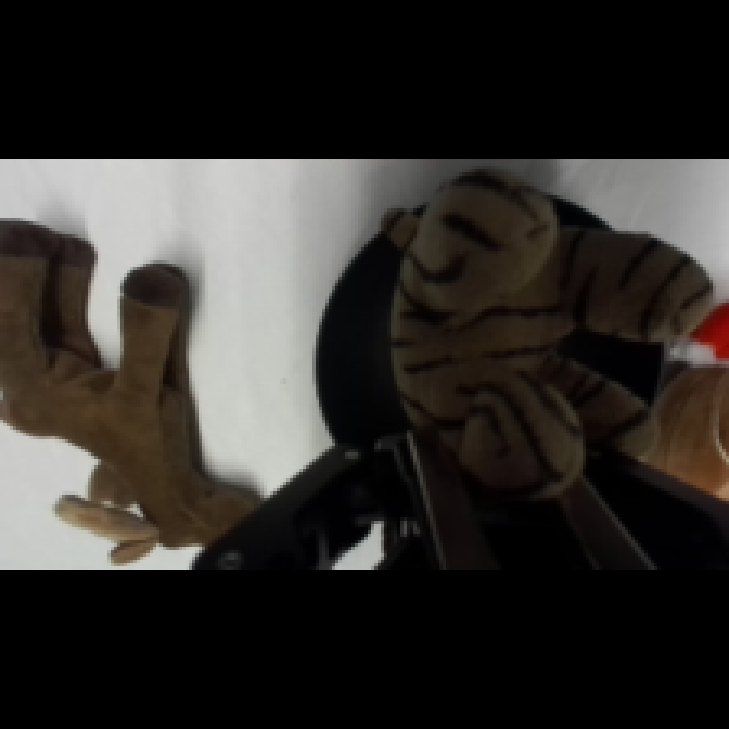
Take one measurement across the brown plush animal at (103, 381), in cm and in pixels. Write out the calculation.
True span ≈ 19.1 cm
Endpoints: (53, 232), (157, 541)
Span in pixels = √((157 - 53)² + (541 - 232)²) = 326 px
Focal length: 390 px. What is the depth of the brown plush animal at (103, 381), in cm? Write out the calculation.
Depth = focal length · true span / span in pixels = 390 · 19.1 / 326 = 22.8 cm
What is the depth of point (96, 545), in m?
0.30
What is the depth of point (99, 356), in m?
0.27
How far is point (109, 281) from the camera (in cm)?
25.5
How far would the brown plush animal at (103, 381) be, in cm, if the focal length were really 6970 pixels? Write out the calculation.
Depth = focal length · true span / span in pixels = 6970 · 19.1 / 326 = 408.4 cm
